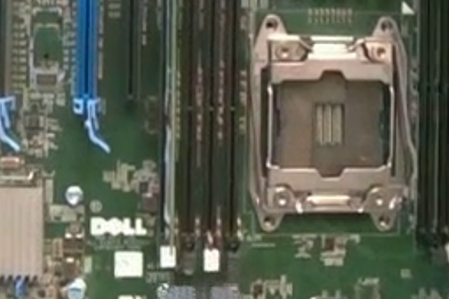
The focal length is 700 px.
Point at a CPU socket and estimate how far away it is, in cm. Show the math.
Position in the image: (326, 101)
Edge pixels: (329, 36), (329, 211)
Size in pixels = 211 - 36 = 175 px
Actual size: about 8.5 cm
Depth = focal length * actual size / size in pixels = 700 * 8.5 / 175 = 34.0 cm
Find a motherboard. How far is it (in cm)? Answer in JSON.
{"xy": [145, 39], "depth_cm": 33.6}
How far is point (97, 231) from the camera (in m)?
0.334
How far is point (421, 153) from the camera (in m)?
0.336
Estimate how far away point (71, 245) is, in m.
0.332
